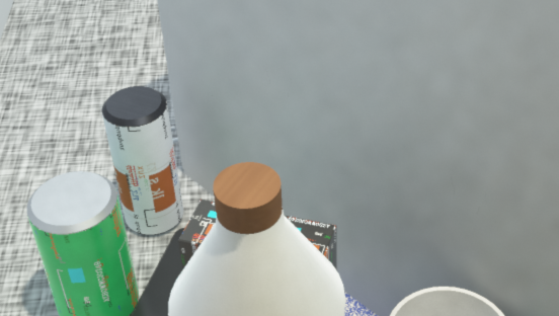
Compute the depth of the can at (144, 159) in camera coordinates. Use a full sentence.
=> The z-distance from the camera to the can at (144, 159) is 0.737 meters.
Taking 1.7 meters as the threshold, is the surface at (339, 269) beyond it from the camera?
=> nope
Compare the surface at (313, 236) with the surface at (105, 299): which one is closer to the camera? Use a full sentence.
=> Of the two, the surface at (313, 236) and the surface at (105, 299), the one nearest the camera is the surface at (313, 236).
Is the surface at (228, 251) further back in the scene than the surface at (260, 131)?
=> nope
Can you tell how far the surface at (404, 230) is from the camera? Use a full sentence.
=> The range from the camera to the surface at (404, 230) is 0.632 meters.
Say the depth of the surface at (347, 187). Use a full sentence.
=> The surface at (347, 187) has a depth from the camera of 0.659 meters.
